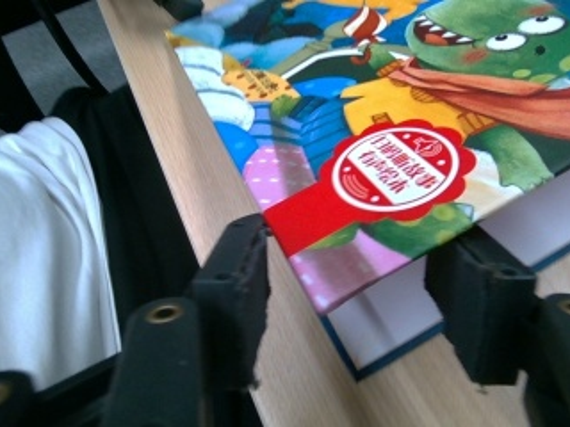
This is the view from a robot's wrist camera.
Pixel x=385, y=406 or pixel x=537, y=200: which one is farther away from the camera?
Of pixel x=385, y=406 and pixel x=537, y=200, the one with the larger depth is pixel x=537, y=200.
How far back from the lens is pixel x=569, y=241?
Along the camera's viewing axis, pixel x=569, y=241 is 13.5 centimetres out.
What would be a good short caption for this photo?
Gripper at a colorful picture book
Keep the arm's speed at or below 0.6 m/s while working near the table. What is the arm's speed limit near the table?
The arm's speed limit is 0.6 m/s.
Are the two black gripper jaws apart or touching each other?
The two jaws are apart.
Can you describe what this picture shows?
Two black gripper jaws are at the corner of a brightly illustrated book with a green cartoon creature and a red round label, on a light wooden table with white and black fabric to the left.
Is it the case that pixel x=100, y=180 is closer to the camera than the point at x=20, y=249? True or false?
False
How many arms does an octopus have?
An octopus has eight arms.
